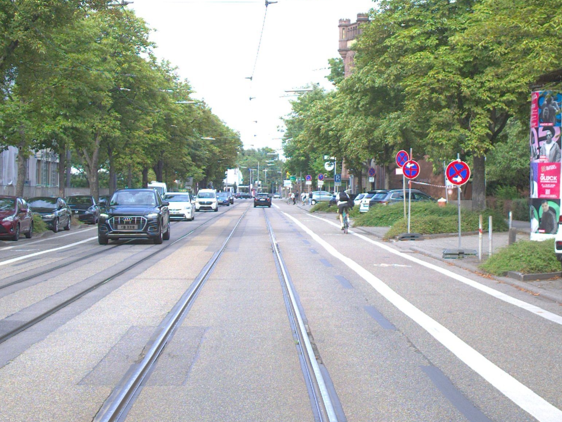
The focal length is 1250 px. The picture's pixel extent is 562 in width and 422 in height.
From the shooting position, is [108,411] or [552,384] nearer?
[108,411]

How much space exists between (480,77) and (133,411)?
1343 inches

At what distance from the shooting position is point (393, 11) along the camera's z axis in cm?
4478

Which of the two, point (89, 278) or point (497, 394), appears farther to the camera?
point (89, 278)

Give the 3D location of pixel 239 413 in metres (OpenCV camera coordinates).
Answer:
(-0.29, 1.39, 8.66)

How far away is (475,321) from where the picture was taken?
49.9 feet

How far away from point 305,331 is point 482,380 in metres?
3.48

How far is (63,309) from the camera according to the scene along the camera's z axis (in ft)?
52.3

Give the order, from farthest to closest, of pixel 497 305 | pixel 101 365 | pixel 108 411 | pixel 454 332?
pixel 497 305
pixel 454 332
pixel 101 365
pixel 108 411

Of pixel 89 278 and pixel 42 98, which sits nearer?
pixel 89 278

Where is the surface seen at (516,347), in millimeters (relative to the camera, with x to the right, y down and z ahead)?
(2386, 1379, 12709)

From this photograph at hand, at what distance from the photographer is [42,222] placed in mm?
43905

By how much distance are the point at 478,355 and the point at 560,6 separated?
51.5ft

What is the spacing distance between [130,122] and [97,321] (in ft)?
167

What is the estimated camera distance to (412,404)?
8.97 metres

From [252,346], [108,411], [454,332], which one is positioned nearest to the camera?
[108,411]

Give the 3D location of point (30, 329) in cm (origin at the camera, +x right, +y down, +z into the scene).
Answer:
(-278, 131, 1377)

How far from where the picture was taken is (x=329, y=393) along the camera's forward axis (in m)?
9.38

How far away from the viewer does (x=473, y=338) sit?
43.9 ft

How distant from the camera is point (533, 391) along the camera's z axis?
9.80 metres

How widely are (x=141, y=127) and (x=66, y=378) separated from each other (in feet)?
225

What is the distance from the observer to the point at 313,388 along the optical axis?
963 centimetres

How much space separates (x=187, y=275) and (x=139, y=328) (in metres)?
8.93
